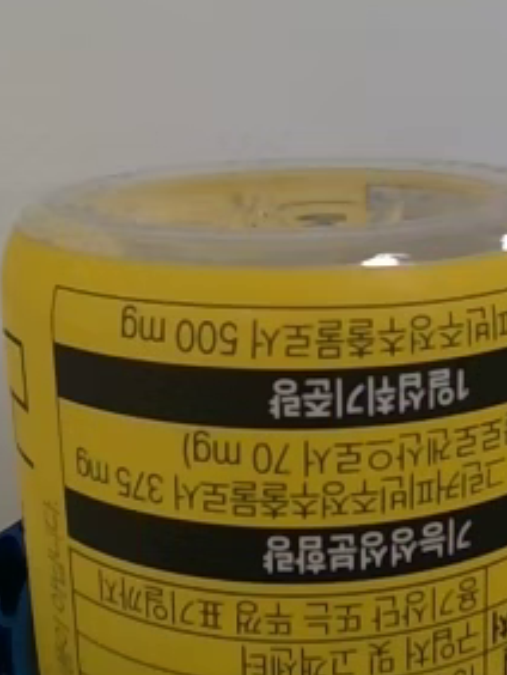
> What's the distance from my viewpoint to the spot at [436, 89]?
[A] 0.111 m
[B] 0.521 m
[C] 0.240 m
C
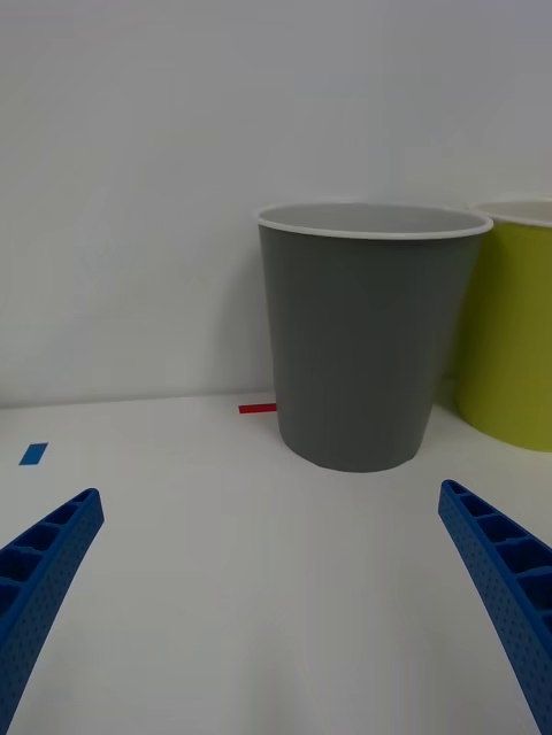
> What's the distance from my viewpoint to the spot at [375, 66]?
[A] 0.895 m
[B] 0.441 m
B
